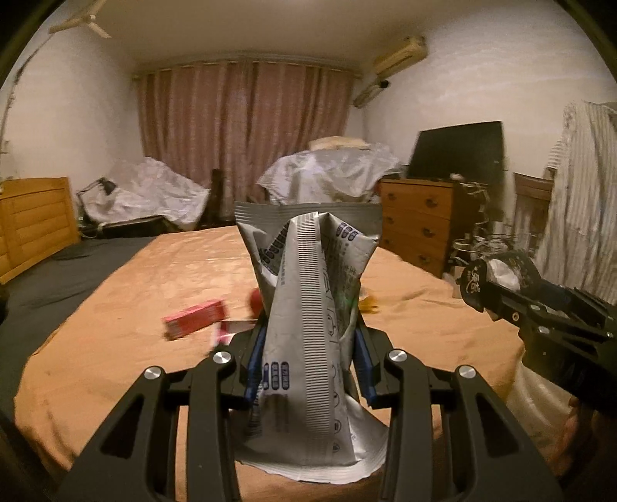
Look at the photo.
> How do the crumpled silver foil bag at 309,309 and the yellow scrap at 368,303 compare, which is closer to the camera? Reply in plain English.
Of the crumpled silver foil bag at 309,309 and the yellow scrap at 368,303, the one in front from the camera's view is the crumpled silver foil bag.
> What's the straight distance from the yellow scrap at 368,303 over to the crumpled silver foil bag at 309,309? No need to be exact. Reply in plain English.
A string stretched from the yellow scrap at 368,303 to the crumpled silver foil bag at 309,309 would measure 42 centimetres.
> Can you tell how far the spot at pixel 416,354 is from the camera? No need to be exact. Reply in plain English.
The spot at pixel 416,354 sits 34 centimetres from the camera.
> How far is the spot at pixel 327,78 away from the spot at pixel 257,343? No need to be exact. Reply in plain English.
The estimated distance from the spot at pixel 257,343 to the spot at pixel 327,78 is 323 centimetres.
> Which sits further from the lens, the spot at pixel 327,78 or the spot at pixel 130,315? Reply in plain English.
Of the spot at pixel 130,315 and the spot at pixel 327,78, the one farther from the camera is the spot at pixel 327,78.
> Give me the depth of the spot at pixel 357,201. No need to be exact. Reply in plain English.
Along the camera's viewing axis, the spot at pixel 357,201 is 210 centimetres out.
